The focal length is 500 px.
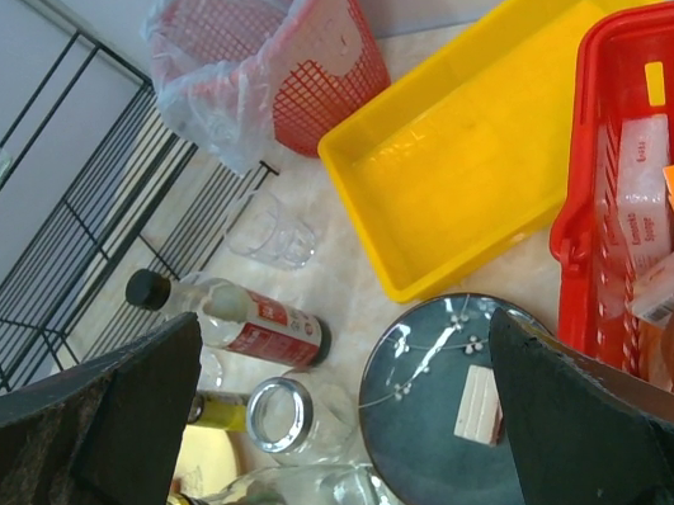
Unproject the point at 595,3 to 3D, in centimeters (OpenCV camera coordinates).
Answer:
(29.3, -28.3, 54.6)

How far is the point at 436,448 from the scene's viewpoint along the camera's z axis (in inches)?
18.65

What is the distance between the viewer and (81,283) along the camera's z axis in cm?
87.1

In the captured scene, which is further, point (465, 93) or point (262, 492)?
point (465, 93)

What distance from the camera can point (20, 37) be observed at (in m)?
0.837

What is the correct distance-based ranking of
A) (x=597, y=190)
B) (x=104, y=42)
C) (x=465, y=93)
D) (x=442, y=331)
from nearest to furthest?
1. (x=597, y=190)
2. (x=442, y=331)
3. (x=465, y=93)
4. (x=104, y=42)

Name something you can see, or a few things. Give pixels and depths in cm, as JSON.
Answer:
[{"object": "blue plate", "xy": [442, 409], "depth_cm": 48.5}]

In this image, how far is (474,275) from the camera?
1.713 ft

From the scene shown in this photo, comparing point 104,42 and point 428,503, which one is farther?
point 104,42

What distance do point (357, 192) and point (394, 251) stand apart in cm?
9.1

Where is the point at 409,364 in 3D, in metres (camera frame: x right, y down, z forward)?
(0.076, 0.117, 0.514)

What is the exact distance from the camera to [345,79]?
0.575m

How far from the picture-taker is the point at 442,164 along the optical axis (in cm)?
58.9

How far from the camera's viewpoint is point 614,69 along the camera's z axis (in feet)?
0.961

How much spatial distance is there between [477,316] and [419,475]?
162mm

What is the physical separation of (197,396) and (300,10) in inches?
15.59

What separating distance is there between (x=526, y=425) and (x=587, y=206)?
0.573 feet

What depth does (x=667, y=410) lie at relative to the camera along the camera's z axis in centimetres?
7.6
